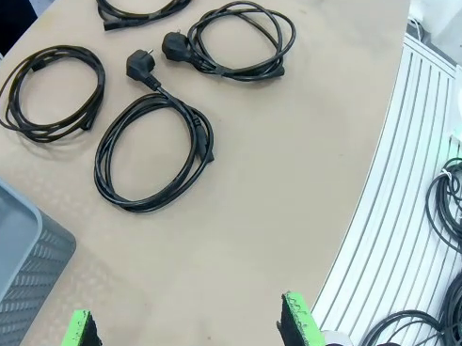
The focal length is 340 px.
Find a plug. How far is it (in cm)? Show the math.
Location: (139, 62)
Edge pixels: (127, 75), (152, 68)
Size in pixels = √((152 - 127)² + (75 - 68)²) = 26 px
Actual size ≈ 3.5 cm
Distance from the camera = focal length · actual size / size in pixels = 340 · 3.5 / 26 = 45.8 cm
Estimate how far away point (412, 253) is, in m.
0.550
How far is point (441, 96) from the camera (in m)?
0.621
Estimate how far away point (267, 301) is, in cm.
39.7
